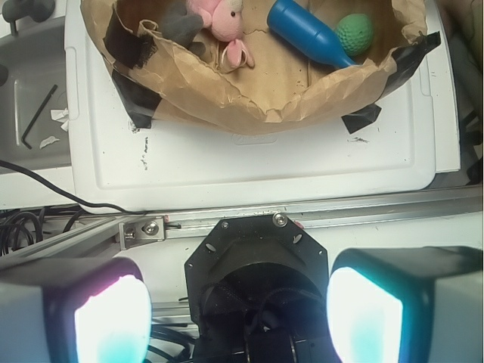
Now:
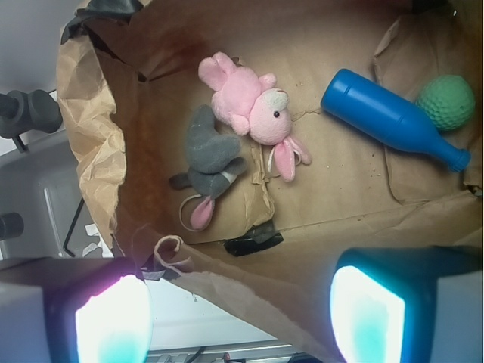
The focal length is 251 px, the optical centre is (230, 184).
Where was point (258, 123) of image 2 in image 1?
[218, 18]
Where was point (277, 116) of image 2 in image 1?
[233, 15]
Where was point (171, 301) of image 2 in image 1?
[122, 172]
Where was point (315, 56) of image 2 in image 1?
out of view
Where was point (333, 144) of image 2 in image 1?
[272, 57]
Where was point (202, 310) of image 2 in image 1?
[148, 181]
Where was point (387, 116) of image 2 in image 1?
[309, 32]
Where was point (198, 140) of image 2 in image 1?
[172, 18]
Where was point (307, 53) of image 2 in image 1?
out of view
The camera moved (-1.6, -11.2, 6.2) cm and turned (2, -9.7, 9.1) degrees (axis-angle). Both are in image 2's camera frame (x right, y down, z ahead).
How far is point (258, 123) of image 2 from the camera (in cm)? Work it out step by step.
Same point in image 1: (218, 18)
Lens distortion: too large to triangulate
Estimated depth ≈ 18.7 cm
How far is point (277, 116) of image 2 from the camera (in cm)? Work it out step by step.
Same point in image 1: (233, 15)
Lens distortion: too large to triangulate
Estimated depth ≈ 18.1 cm
